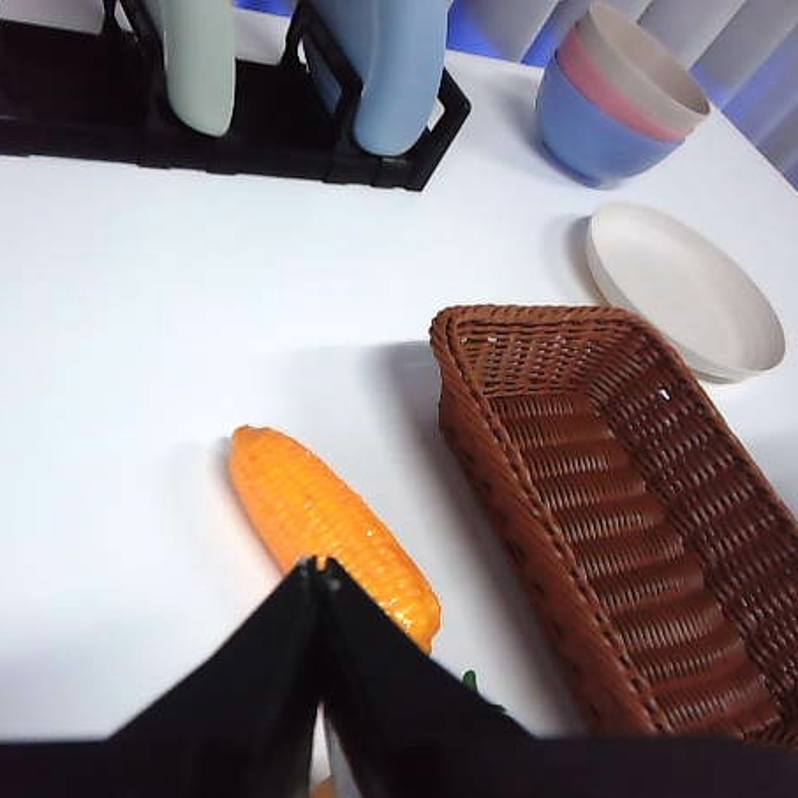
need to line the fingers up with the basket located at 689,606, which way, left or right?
right
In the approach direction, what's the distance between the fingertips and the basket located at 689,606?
~10.8 inches
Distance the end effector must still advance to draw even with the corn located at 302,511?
~8.1 inches
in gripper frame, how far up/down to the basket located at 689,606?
down 7.3 inches
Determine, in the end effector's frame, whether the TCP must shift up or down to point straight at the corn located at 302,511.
down
